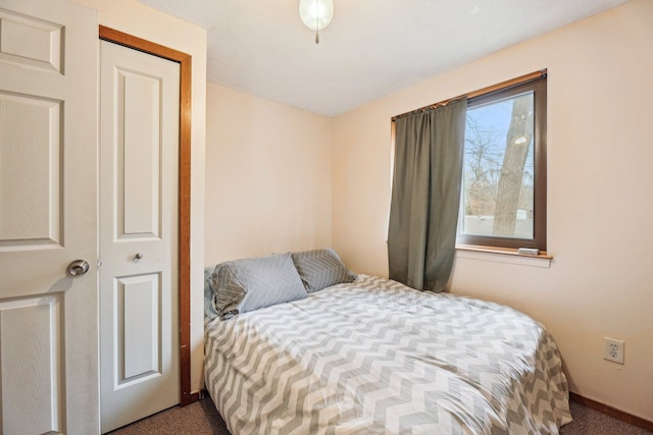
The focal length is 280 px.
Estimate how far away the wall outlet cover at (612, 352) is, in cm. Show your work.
Endpoints: (614, 338), (614, 362)
Real span ~ 13.2 cm
Span in pixels = 362 - 338 = 24 px
Depth = focal length * real span / span in pixels = 280 * 13.2 / 24 = 154.0 cm
